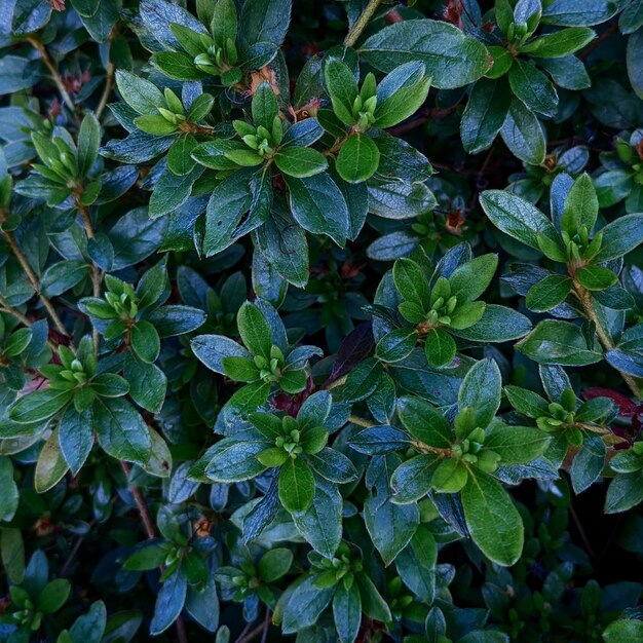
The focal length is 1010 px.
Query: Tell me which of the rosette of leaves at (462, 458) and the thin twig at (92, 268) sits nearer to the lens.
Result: the rosette of leaves
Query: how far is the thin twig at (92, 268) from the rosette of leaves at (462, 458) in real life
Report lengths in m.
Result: 0.149 m
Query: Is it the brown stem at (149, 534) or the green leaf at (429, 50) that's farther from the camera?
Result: the brown stem
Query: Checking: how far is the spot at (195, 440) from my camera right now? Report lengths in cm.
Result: 36.4 cm
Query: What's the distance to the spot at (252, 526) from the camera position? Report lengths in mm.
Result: 294 mm
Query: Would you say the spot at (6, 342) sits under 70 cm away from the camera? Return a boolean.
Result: true
